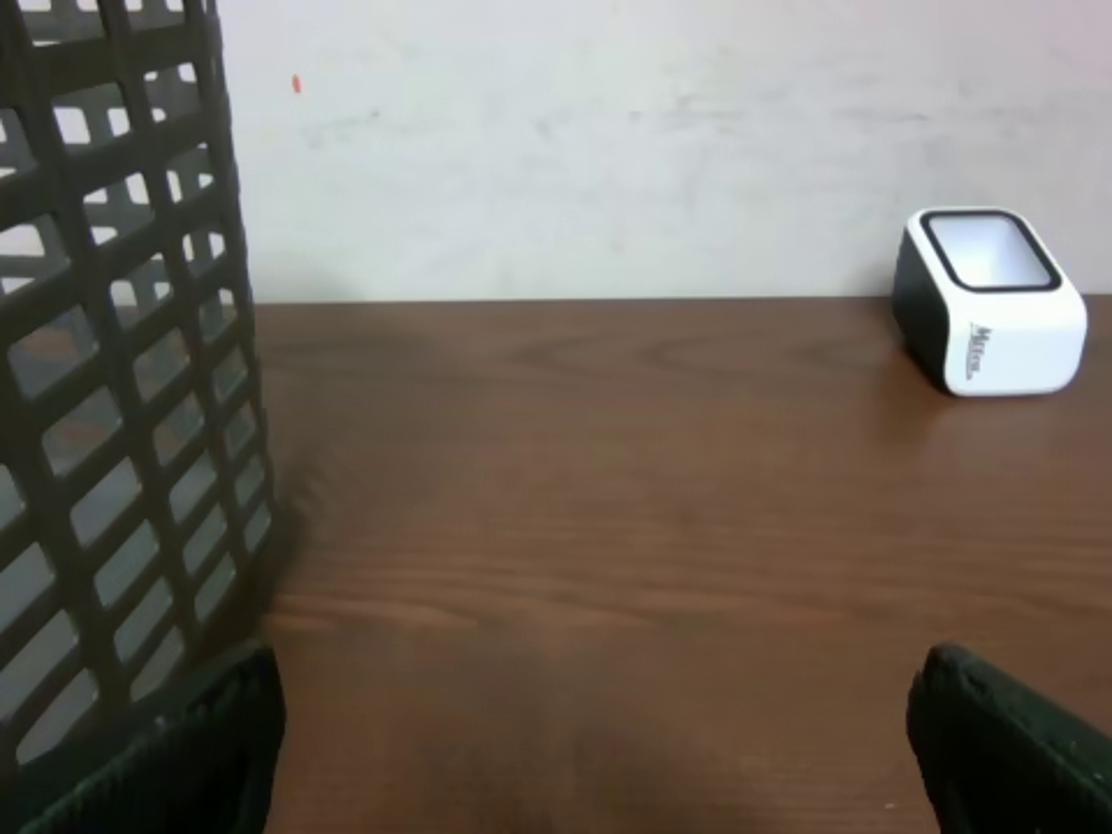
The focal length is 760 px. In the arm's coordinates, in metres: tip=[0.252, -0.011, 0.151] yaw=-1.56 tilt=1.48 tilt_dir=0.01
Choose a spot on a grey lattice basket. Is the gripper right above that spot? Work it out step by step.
Grey lattice basket: pixel (61, 496)
Spot straight below the gripper: below the picture
Gap right in the picture ≈ -0.132 m
Gap up in the picture ≈ 0.085 m
Picture right, in the arm's axes = (cos(yaw), sin(yaw)) = (cos(-1.56), sin(-1.56)) = (0.011, -1.000)
Picture up, in the arm's axes = (-sin(yaw), cos(yaw)) = (1.000, 0.011)
Move = gap right · picture right + gap up · picture up = -0.132 · (0.011, -1.000) + 0.085 · (1.000, 0.011) = (0.084, 0.133) m
Goal = tip + move = (0.252, -0.011) + (0.084, 0.133) = (0.336, 0.122) m
Length of the move = √(0.084² + 0.133²) = 0.157 m
Lined up (within 0.02 m)? 0.157 ≥ 0.02, so no
